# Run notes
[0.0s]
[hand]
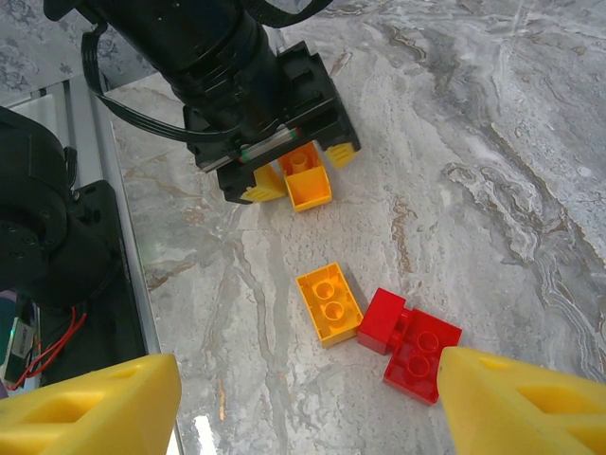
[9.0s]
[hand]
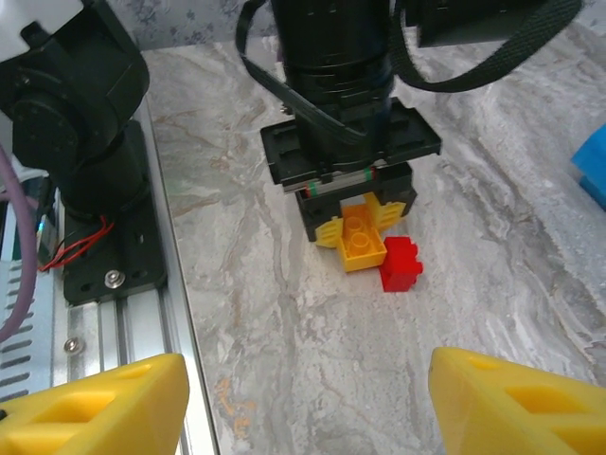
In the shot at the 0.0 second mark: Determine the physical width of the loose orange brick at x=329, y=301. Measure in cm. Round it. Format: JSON {"result_cm": 3}
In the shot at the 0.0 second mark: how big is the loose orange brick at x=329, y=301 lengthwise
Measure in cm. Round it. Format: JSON {"result_cm": 5}
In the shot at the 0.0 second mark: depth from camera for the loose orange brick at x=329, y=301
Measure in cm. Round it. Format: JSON {"result_cm": 25}
